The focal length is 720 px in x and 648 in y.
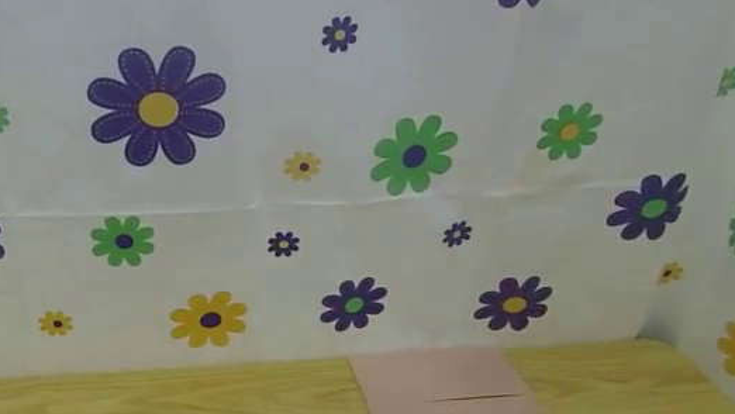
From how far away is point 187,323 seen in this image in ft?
2.018

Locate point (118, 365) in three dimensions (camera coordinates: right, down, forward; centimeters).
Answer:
(-22.2, 15.7, 61.0)

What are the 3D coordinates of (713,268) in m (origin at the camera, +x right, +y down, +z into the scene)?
(0.298, 0.065, 0.718)

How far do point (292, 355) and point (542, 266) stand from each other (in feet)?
0.800

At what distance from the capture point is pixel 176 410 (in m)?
0.584

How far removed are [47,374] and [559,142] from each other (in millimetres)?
487

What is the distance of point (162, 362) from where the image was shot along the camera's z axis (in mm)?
621

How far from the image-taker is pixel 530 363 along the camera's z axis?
71.2 cm

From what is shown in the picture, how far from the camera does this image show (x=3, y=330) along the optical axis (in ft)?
1.848

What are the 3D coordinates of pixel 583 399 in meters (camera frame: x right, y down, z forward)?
(0.189, 0.192, 0.676)

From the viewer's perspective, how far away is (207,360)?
638 millimetres

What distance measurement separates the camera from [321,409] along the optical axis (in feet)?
2.012

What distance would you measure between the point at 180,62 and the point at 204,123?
2.03 inches

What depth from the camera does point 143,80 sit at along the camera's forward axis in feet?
1.647

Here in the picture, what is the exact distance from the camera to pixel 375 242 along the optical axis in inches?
25.23
